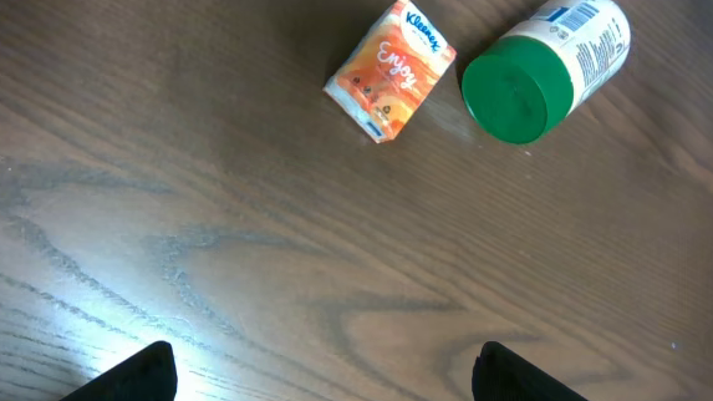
Query: Scanning the image from left to right, would you reach the green-lidded jar before or after the gripper?
1. before 2. after
Result: 2
Query: Looking at this photo's reflection in a mirror, which side of the picture is the green-lidded jar on, left or right?
1. right 2. left
Result: 2
